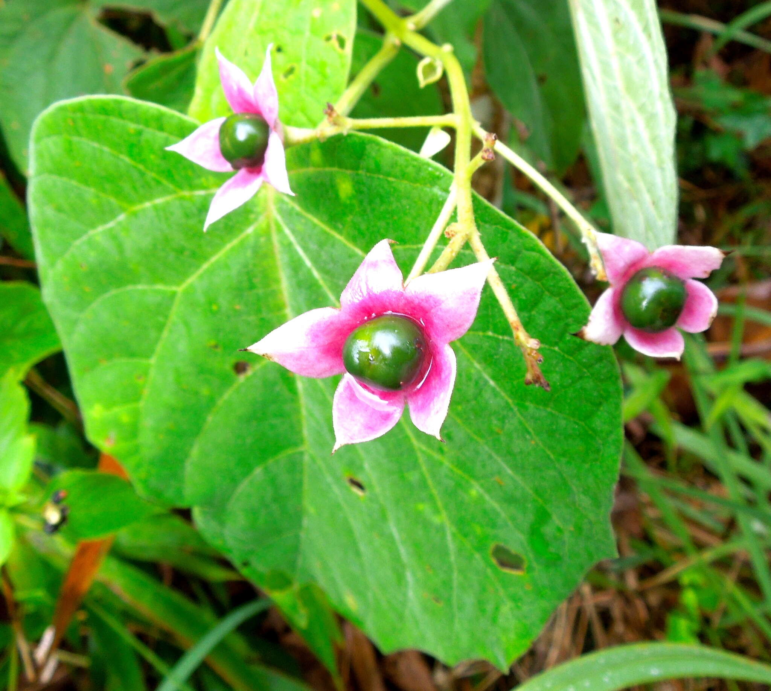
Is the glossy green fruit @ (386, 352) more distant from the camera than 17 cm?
no

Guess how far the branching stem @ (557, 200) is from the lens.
9 cm

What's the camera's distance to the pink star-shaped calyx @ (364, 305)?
9 cm

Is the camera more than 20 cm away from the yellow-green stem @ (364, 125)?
no

